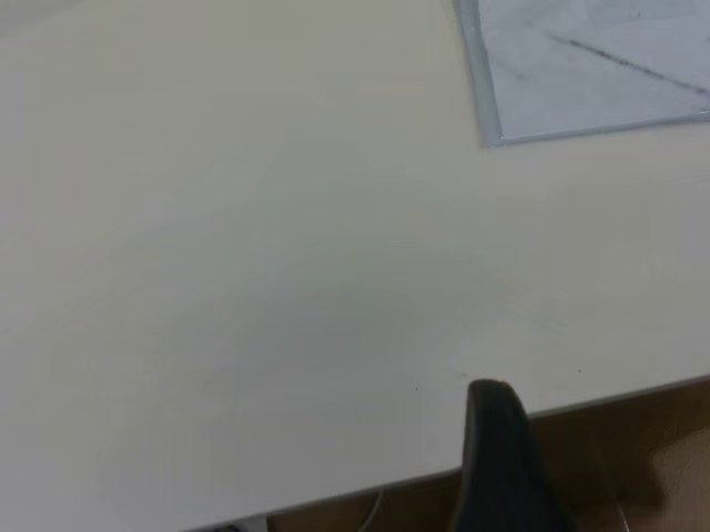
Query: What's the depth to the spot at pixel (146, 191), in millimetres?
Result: 554 millimetres from the camera.
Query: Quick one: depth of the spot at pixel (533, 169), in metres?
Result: Roughly 0.552 metres.
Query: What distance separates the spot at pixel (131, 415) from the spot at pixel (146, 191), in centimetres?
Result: 18.3 centimetres or so.
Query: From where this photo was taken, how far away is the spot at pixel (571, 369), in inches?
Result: The spot at pixel (571, 369) sits about 19.0 inches away.
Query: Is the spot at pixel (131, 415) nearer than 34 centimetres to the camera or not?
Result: No
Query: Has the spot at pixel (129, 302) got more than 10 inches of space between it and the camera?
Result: Yes
